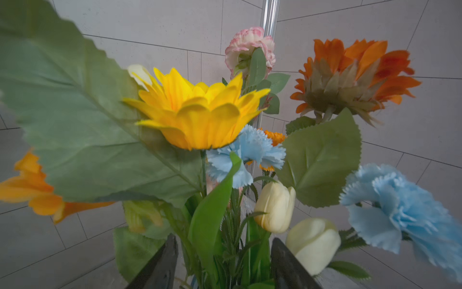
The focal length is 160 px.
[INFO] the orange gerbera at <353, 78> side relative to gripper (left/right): right
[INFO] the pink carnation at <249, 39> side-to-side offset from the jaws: right by 3.3 cm
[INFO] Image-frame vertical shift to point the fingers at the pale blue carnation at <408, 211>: up
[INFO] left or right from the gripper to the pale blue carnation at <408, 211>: right
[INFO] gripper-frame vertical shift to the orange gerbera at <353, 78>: up by 7.6 cm
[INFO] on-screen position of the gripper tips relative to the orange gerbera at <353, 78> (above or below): below
